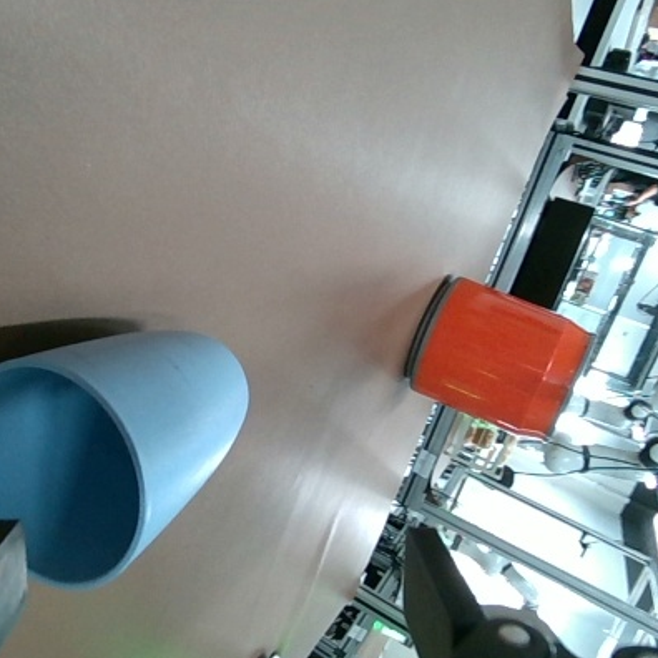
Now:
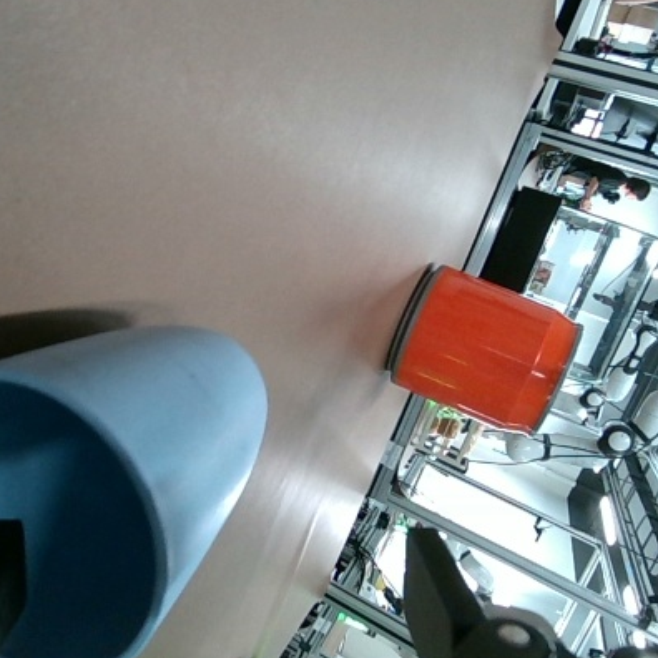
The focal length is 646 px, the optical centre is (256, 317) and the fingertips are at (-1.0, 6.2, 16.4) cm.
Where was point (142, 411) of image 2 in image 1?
[135, 392]
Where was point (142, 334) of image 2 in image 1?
[143, 336]
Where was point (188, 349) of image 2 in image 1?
[176, 347]
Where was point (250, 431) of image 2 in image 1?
[228, 414]
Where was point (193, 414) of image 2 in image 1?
[175, 397]
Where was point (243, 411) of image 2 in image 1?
[221, 397]
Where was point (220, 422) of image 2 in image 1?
[197, 404]
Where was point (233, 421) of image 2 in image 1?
[210, 404]
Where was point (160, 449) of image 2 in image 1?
[146, 422]
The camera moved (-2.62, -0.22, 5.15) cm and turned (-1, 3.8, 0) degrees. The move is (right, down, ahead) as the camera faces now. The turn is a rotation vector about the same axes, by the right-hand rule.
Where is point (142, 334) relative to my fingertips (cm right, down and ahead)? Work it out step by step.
Match in image 1: (143, 336)
Lens distortion: small
With the camera's turn undone = (143, 336) rotated by (1, -3.8, 0) degrees = (98, 325)
Shift in x = 98 − 142 = -44 px
Pixels from centre = 98 − 256 = -158 px
Depth = (focal length × move right − pixels from centre × move ahead) / shift = (646 × (-2.62) − (-158) × 5.15) / (-44) = (-1692.52 − (-813.7)) / (-44) = -878.82 / (-44) = 20.0 cm
Right of the camera = (x − centre x) × depth / focal length = (142 − 256) × 20.0 / 646 = -3.5 cm
Down from the camera = (y − centre y) × depth / focal length = (334 − 317) × 20.0 / 646 = 0.5 cm
From the fingertips = (right, down, depth) − fingertips = (-3.5, 0.5, 20.0) − (-1.0, 6.2, 16.4) = (-2.5, -5.7, 3.6) cm
Between the fingers? no
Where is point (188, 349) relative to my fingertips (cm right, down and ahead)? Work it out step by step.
Match in image 1: (176, 347)
Lens distortion: small
With the camera's turn undone = (176, 347) rotated by (1, -3.8, 0) degrees = (132, 336)
Shift in x = 132 − 188 = -56 px
Pixels from centre = 132 − 256 = -124 px
Depth = (focal length × move right − pixels from centre × move ahead) / shift = (646 × (-2.62) − (-124) × 5.15) / (-56) = (-1692.52 − (-638.6)) / (-56) = -1053.92 / (-56) = 18.8 cm
Right of the camera = (x − centre x) × depth / focal length = (188 − 256) × 18.8 / 646 = -2.0 cm
Down from the camera = (y − centre y) × depth / focal length = (349 − 317) × 18.8 / 646 = 0.9 cm
From the fingertips = (right, down, depth) − fingertips = (-2.0, 0.9, 18.8) − (-1.0, 6.2, 16.4) = (-1.0, -5.3, 2.4) cm
Between the fingers? no
